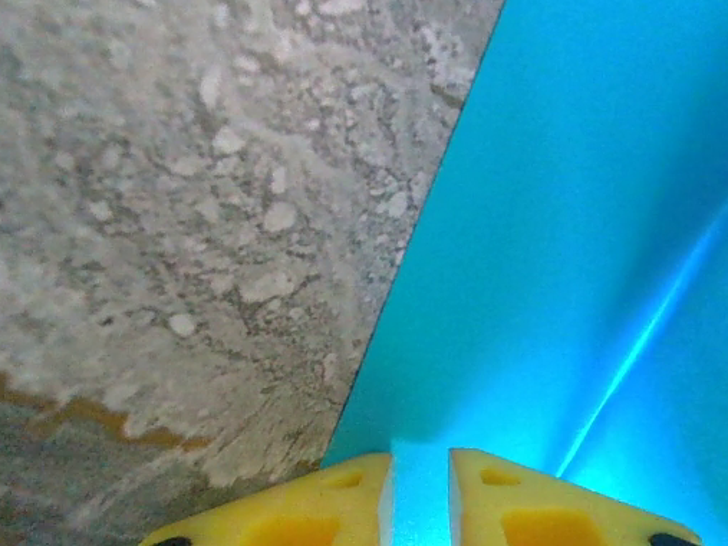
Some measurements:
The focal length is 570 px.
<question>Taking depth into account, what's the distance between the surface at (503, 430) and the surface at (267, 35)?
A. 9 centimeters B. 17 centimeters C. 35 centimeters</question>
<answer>A</answer>
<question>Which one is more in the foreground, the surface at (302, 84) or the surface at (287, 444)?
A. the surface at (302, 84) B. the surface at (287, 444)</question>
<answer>A</answer>
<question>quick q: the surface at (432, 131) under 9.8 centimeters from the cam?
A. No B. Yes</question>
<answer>B</answer>
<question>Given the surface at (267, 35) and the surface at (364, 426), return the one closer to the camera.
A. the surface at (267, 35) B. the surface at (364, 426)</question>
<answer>A</answer>
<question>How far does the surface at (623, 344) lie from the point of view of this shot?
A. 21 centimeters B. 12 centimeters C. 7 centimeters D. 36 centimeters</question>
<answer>B</answer>
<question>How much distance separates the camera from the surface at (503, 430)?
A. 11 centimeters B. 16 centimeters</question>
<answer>A</answer>
